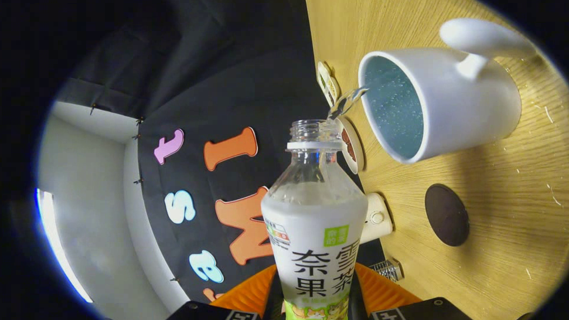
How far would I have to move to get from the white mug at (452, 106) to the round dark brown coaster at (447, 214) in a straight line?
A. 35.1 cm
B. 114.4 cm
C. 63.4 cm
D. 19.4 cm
D
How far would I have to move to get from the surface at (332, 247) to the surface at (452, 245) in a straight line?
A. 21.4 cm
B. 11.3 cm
A
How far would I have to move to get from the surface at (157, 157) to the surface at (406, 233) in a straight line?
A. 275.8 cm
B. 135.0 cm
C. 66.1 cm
B
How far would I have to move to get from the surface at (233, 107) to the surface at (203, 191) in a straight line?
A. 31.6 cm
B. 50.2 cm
B
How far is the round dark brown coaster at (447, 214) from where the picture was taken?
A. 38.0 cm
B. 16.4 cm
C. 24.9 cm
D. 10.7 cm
B
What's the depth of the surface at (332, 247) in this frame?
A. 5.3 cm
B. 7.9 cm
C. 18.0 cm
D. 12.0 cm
B
